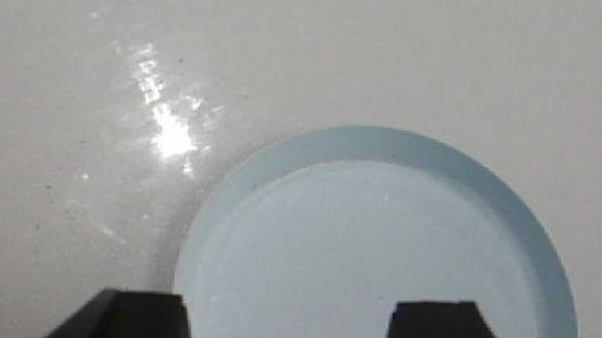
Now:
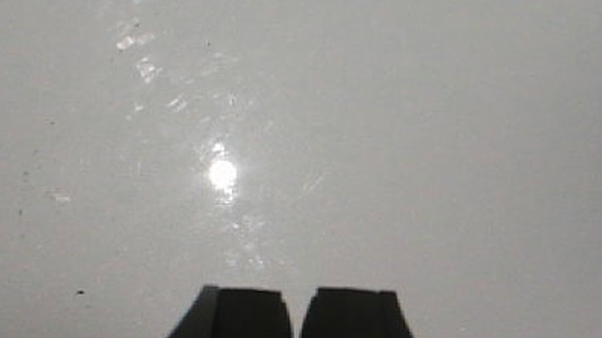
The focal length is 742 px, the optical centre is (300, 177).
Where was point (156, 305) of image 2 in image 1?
out of view
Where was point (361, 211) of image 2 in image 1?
[362, 298]
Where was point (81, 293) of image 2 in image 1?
hidden
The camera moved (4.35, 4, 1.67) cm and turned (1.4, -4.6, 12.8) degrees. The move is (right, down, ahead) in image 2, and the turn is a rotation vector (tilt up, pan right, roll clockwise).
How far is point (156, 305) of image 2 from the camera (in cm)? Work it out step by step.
In image 1: out of view, so can't triangulate
Depth by eye: about 32.1 cm
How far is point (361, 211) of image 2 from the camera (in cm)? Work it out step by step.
In image 1: (362, 298)
Lens distortion: small
Corrected for the turn = (362, 298) rotated by (-1.4, 4.6, -12.8) degrees = (450, 294)
Parallax in x = 450 - 361 = 89 px
Pixels from centre = 450 - 300 = 150 px
Depth = (focal length * move right - pixels from centre * move ahead) / parallax = (742 * 4.35 - 150 * 1.67) / 89 = (3227.7 - 250.5) / 89 = 2977.2 / 89 = 33.5 cm
